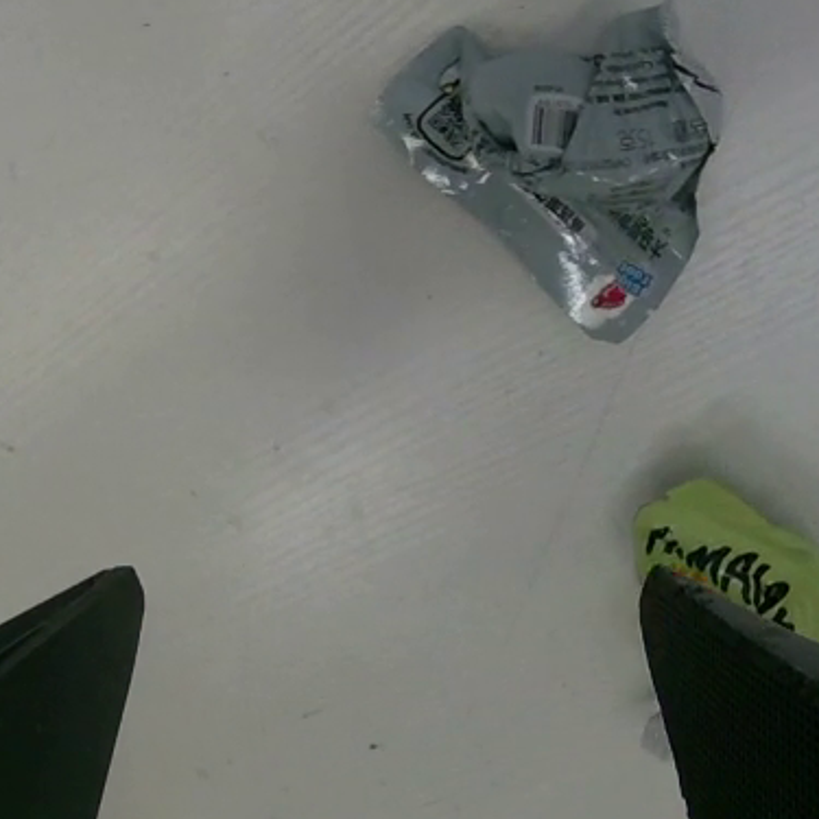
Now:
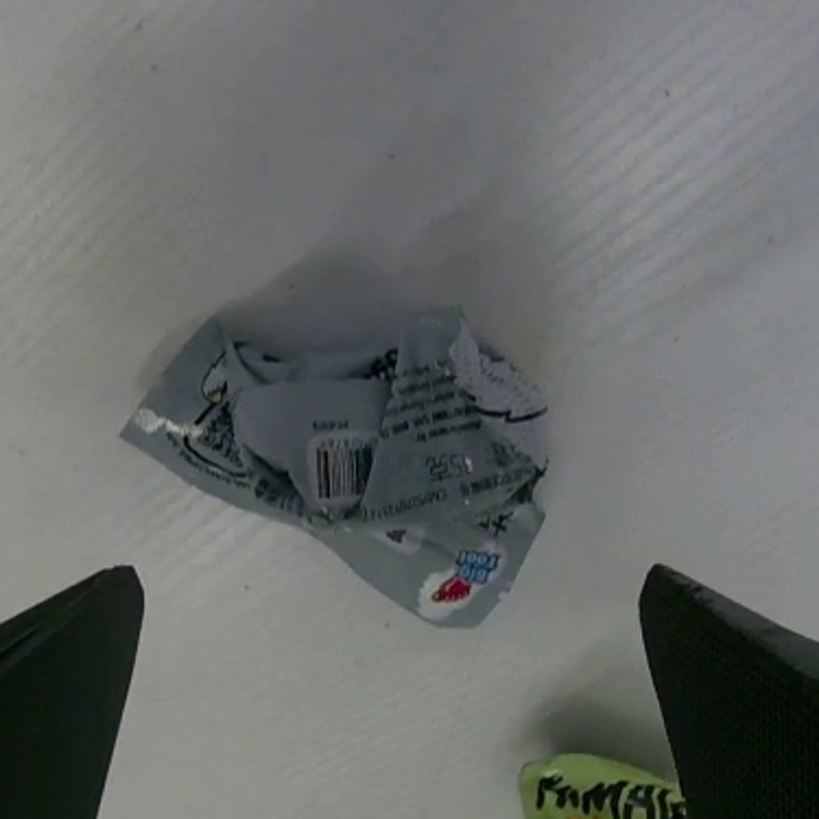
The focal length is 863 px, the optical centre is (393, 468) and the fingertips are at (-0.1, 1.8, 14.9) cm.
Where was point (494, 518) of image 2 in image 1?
[652, 244]
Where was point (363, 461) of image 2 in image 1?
[570, 121]
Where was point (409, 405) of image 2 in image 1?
[612, 81]
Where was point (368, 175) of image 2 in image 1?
out of view
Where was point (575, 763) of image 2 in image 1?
[687, 515]
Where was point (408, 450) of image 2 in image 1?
[606, 120]
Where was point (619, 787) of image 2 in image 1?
[721, 554]
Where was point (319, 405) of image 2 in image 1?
[541, 73]
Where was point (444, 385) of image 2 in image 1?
[642, 69]
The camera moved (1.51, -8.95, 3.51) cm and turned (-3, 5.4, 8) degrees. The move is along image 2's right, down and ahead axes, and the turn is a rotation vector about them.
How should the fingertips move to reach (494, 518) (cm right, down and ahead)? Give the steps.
Match in image 1: (652, 244)
Lens distortion: small
Corrected for the turn = (652, 244) rotated by (3, -5.4, -8) degrees = (533, 172)
Disparity in y = 172 - 518 = -346 px
Pixels from centre = 172 - 468 = -296 px
Depth = (focal length * move down - pixels from centre * move ahead) / disparity = (863 * (-8.95) - (-296) * 3.51) / (-346) = (-7723.85 - (-1038.96)) / (-346) = -6684.89 / (-346) = 19.3 cm
Right of the camera = (x - centre x) * depth / focal length = (494 - 393) * 19.3 / 863 = 2.3 cm
Down from the camera = (y - centre y) * depth / focal length = (518 - 468) * 19.3 / 863 = 1.1 cm
Offset = (right, down, depth) - fingertips = (2.3, 1.1, 19.3) - (-0.1, 1.8, 14.9) = (2.4, -0.7, 4.4) cm
Between the fingers? no
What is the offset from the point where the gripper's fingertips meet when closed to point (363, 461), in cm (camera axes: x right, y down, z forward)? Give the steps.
Match in image 1: (570, 121)
Lens distortion: small
Corrected for the turn = (570, 121) rotated by (3, -5.4, -8) degrees = (437, 56)
Disparity in y = 56 - 461 = -405 px
Pixels from centre = 56 - 468 = -412 px
Depth = (focal length * move down - pixels from centre * move ahead) / disparity = (863 * (-8.95) - (-412) * 3.51) / (-405) = (-7723.85 - (-1446.12)) / (-405) = -6277.73 / (-405) = 15.5 cm
Right of the camera = (x - centre x) * depth / focal length = (363 - 393) * 15.5 / 863 = -0.5 cm
Down from the camera = (y - centre y) * depth / focal length = (461 - 468) * 15.5 / 863 = -0.1 cm
Offset = (right, down, depth) - fingertips = (-0.5, -0.1, 15.5) - (-0.1, 1.8, 14.9) = (-0.4, -1.9, 0.6) cm
Between the fingers? no
